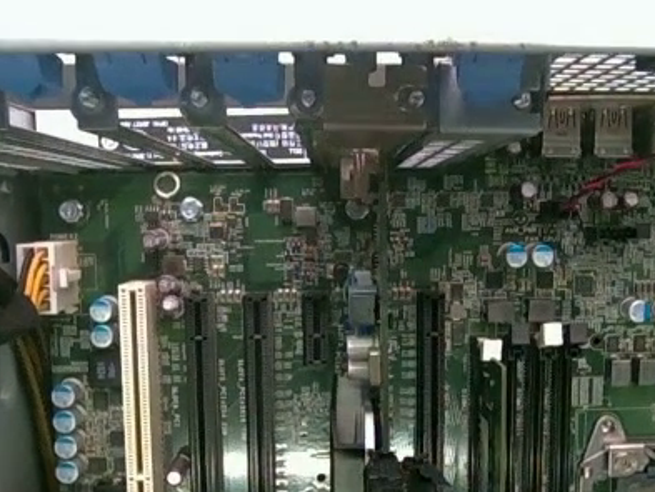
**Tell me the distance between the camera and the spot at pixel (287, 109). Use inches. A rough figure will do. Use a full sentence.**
The estimated depth of the spot at pixel (287, 109) from the camera is 5 inches.

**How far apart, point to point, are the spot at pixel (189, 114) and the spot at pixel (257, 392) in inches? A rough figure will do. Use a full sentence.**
A straight line from the spot at pixel (189, 114) to the spot at pixel (257, 392) would be 5 inches long.

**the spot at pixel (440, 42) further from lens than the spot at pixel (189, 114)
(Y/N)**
N

